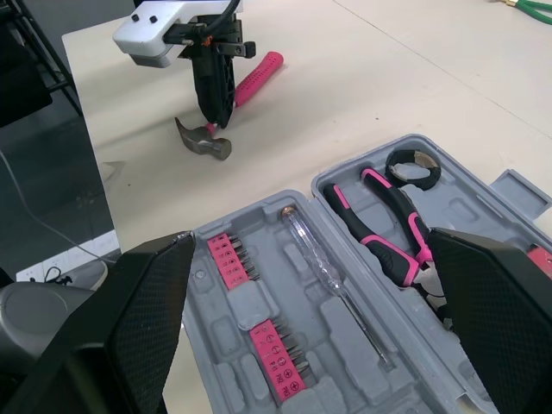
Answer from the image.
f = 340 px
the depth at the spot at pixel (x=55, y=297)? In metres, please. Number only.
0.346
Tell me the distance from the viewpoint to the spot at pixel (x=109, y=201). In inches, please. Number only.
12.6
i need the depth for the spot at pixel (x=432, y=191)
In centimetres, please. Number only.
28.1
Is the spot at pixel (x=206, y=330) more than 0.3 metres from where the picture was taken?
No
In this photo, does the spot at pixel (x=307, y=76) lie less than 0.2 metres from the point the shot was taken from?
No
